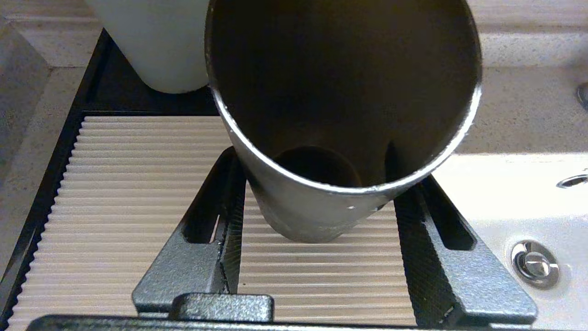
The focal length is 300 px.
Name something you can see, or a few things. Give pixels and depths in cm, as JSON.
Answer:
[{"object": "box", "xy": [137, 193], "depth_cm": 17.3}, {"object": "dark metal cup", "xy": [342, 115], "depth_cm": 11.7}]

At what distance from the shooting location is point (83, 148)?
186 mm

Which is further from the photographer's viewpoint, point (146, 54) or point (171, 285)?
point (146, 54)

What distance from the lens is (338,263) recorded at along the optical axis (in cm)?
15.7

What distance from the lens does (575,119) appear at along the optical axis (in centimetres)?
29.4

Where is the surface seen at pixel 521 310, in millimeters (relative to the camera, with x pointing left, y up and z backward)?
(-46, -28, -59)

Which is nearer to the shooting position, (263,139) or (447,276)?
(447,276)

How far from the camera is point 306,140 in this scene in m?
0.136

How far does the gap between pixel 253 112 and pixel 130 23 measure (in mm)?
104

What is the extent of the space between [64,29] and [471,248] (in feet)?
1.132

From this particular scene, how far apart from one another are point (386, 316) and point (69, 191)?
0.620 ft

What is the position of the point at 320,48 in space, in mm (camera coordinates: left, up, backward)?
(-9, 40, -97)

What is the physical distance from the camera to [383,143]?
99 mm

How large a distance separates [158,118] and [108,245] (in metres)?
0.084

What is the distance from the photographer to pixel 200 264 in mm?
66

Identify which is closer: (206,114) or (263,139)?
(263,139)

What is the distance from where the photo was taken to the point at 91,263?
0.155m

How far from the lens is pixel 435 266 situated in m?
0.070
